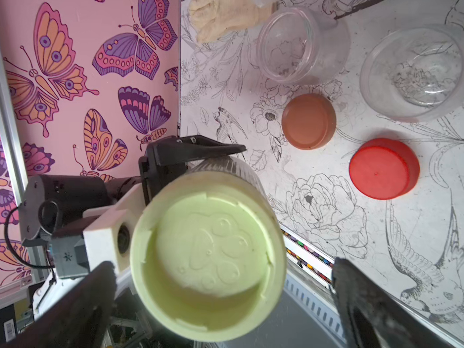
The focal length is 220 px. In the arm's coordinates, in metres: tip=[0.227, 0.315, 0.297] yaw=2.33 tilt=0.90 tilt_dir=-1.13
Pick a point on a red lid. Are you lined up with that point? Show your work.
Red lid: pixel (384, 164)
Where the gripper would land if lowered vertically: (266, 247)
Offset right in the picture: about -0.012 m, ignoring height (the point only appears right of the landing spot because of the viewpoint)
Offset up in the picture: about -0.004 m
Picture right, in the arm's axes = (cos(yaw), sin(yaw)) = (cos(2.33), sin(2.33)) = (-0.688, 0.725)
Picture up, in the arm's axes = (-sin(yaw), cos(yaw)) = (-0.725, -0.688)
Move = offset right * picture right + offset up * picture up = -0.012 * (-0.688, 0.725) + (-0.004) * (-0.725, -0.688) = (0.011, -0.006) m
Target = tip + move = (0.227, 0.315) + (0.011, -0.006) = (0.238, 0.309) m
Distance to move = sqrt(0.011^2 + (-0.006)^2) = 0.013 m
Lined up (within 0.02 m)? 0.013 < 0.02, so yes
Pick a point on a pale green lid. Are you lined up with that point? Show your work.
Pale green lid: pixel (209, 256)
Where the gripper would land if lowered vertically: (266, 247)
Offset right in the picture: about -0.022 m
Offset up in the picture: about -0.009 m
Picture right, in the arm's axes = (cos(yaw), sin(yaw)) = (cos(2.33), sin(2.33)) = (-0.688, 0.725)
Picture up, in the arm's axes = (-sin(yaw), cos(yaw)) = (-0.725, -0.688)
Move = offset right * picture right + offset up * picture up = -0.022 * (-0.688, 0.725) + (-0.009) * (-0.725, -0.688) = (0.022, -0.010) m
Target = tip + move = (0.227, 0.315) + (0.022, -0.010) = (0.249, 0.305) m
Distance to move = sqrt(0.022^2 + (-0.010)^2) = 0.024 m
Lined up (within 0.02 m)? 0.024 >= 0.02, so no
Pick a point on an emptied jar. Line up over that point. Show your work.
Emptied jar: pixel (304, 40)
Where the gripper would land if lowered vertically: (266, 247)
Offset right in the picture: about -0.085 m, ignoring height (the point only appears right of the landing spot because of the viewpoint)
Offset up in the picture: about 0.126 m
Picture right, in the arm's axes = (cos(yaw), sin(yaw)) = (cos(2.33), sin(2.33)) = (-0.688, 0.725)
Picture up, in the arm's axes = (-sin(yaw), cos(yaw)) = (-0.725, -0.688)
Move = offset right * picture right + offset up * picture up = -0.085 * (-0.688, 0.725) + 0.126 * (-0.725, -0.688) = (-0.033, -0.148) m
Target = tip + move = (0.227, 0.315) + (-0.033, -0.148) = (0.194, 0.167) m
Distance to move = sqrt((-0.033)^2 + (-0.148)^2) = 0.152 m
Lined up to begin with (within 0.02 m)? 0.152 >= 0.02, so no
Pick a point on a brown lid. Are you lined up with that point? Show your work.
Brown lid: pixel (308, 117)
Where the gripper would land if lowered vertically: (266, 247)
Offset right in the picture: about -0.118 m, ignoring height (the point only appears right of the landing spot because of the viewpoint)
Offset up in the picture: about 0.039 m
Picture right, in the arm's axes = (cos(yaw), sin(yaw)) = (cos(2.33), sin(2.33)) = (-0.688, 0.725)
Picture up, in the arm's axes = (-sin(yaw), cos(yaw)) = (-0.725, -0.688)
Move = offset right * picture right + offset up * picture up = -0.118 * (-0.688, 0.725) + 0.039 * (-0.725, -0.688) = (0.053, -0.112) m
Target = tip + move = (0.227, 0.315) + (0.053, -0.112) = (0.280, 0.203) m
Distance to move = sqrt(0.053^2 + (-0.112)^2) = 0.124 m
Lined up (within 0.02 m)? 0.124 >= 0.02, so no
